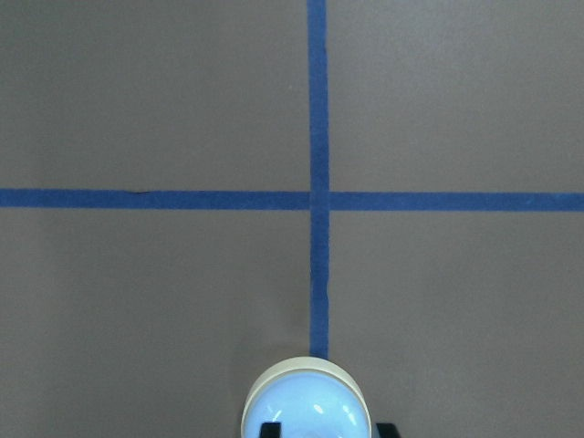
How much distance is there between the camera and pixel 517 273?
21.9cm

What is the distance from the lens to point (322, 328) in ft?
0.720

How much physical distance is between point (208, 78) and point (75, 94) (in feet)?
0.231

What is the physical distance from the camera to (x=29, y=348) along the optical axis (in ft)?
0.722

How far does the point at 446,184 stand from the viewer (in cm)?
21.9

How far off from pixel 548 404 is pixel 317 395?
0.127m

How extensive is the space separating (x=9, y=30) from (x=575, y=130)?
301 millimetres

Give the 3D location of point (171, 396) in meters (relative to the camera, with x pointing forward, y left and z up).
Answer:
(0.220, 0.063, -0.094)

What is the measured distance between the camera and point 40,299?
22.0cm

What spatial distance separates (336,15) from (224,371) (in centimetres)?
19.5

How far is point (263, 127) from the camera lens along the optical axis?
0.220 metres

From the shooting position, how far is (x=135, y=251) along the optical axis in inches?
8.67

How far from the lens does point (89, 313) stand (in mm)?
220

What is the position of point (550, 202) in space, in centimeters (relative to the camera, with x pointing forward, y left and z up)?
(21.9, -13.5, 0.8)

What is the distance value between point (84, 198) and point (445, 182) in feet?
0.619

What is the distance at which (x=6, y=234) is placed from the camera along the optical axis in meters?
0.220

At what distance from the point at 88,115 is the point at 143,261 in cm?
8.2

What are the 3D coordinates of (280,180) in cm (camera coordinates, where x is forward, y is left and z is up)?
(22.0, 0.6, 1.9)
